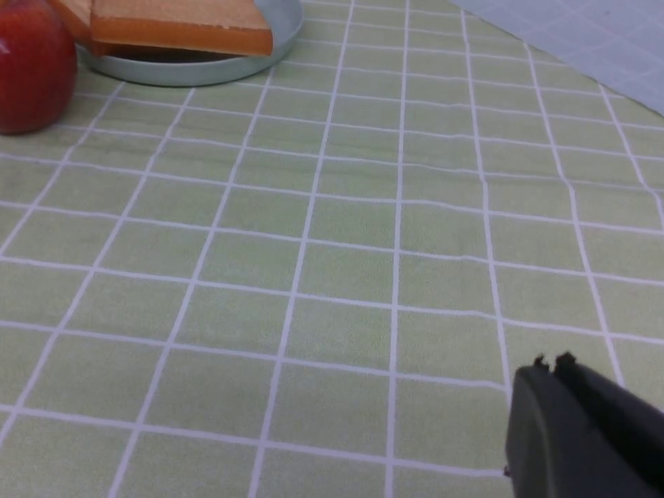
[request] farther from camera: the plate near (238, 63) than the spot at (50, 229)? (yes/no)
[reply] yes
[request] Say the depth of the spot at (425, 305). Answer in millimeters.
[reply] 295mm
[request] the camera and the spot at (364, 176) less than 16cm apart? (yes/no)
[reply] no
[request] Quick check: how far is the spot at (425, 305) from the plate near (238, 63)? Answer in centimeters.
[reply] 23.1cm
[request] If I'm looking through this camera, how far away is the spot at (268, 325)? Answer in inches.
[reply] 11.0in
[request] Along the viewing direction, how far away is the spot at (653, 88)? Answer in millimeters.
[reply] 472mm
